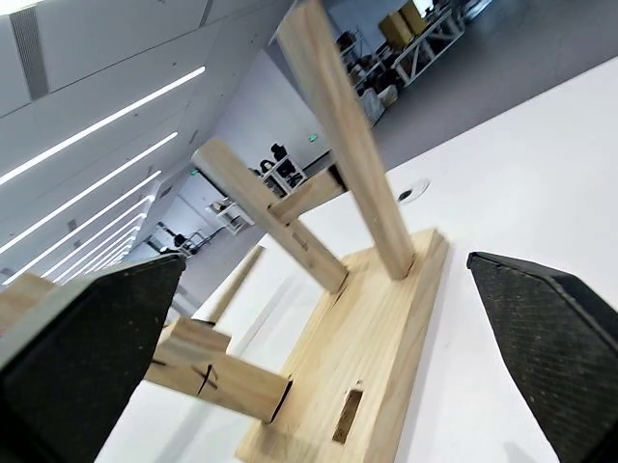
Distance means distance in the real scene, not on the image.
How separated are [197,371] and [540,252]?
0.27m

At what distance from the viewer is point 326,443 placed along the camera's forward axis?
0.618 feet

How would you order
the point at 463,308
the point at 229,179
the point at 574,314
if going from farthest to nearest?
the point at 229,179 > the point at 463,308 > the point at 574,314

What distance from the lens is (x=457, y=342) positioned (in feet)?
0.67

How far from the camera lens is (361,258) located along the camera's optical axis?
1.105 feet

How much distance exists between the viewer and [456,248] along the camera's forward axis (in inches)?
10.90

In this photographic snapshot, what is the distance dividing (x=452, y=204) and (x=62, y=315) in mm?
349

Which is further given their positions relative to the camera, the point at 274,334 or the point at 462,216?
the point at 274,334

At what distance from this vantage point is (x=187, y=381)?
216 millimetres

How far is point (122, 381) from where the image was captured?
69mm

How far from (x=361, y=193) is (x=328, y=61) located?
94 mm

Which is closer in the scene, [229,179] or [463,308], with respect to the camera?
[463,308]

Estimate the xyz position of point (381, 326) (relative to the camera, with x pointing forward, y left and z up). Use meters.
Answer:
(0.229, -0.047, -0.063)

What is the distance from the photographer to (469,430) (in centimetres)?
16.0

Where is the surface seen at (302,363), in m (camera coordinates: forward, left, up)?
(0.272, 0.017, -0.110)

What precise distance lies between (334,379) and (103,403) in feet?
0.61

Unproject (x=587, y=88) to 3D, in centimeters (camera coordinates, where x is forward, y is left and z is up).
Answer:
(30.8, -28.5, 16.9)

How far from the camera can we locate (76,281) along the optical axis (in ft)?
0.21

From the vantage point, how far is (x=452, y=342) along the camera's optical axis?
0.676 ft

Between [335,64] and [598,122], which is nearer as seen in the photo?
[335,64]

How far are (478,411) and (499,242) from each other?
0.454 ft

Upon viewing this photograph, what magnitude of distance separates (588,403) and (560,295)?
20mm

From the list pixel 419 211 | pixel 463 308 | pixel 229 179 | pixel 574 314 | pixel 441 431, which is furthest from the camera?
pixel 419 211
